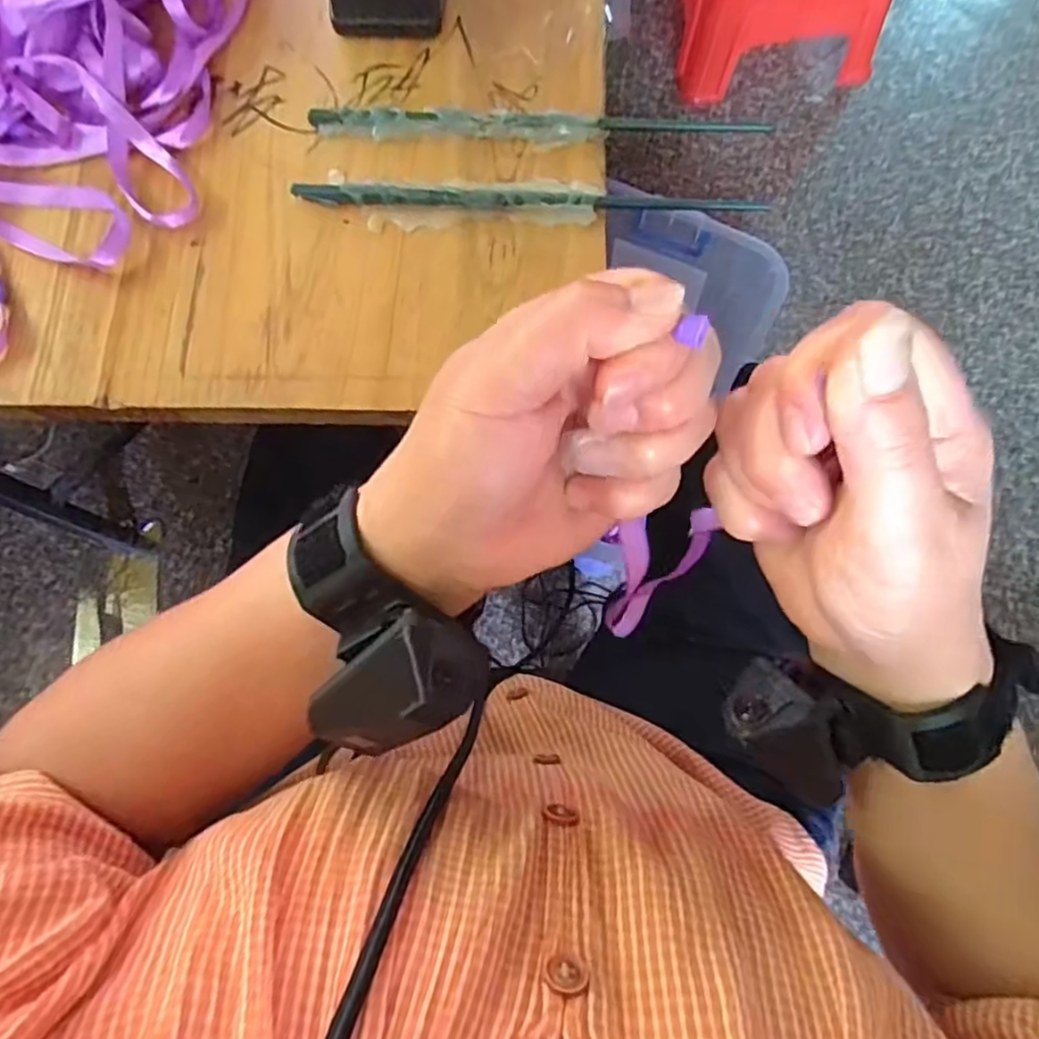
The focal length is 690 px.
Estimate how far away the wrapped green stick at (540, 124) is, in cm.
35.8
